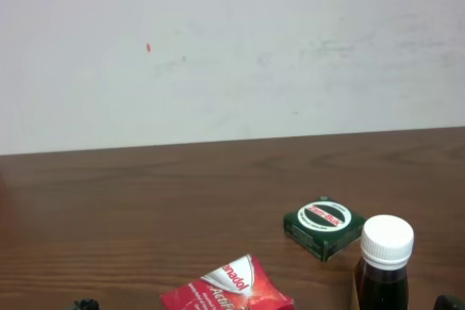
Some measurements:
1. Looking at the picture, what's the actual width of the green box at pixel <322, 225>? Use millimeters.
The green box at pixel <322, 225>: about 64 millimeters.
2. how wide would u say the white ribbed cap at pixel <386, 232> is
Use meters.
Approximately 0.029 meters.
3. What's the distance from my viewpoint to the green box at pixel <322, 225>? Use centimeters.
The green box at pixel <322, 225> sits about 35.7 centimeters away.
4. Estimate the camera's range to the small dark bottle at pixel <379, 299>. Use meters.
Depth: 0.217 meters.
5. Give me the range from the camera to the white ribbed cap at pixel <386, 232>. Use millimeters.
Depth: 207 millimeters.
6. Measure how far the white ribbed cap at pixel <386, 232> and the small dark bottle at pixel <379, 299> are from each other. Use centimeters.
I get 4.5 centimeters.
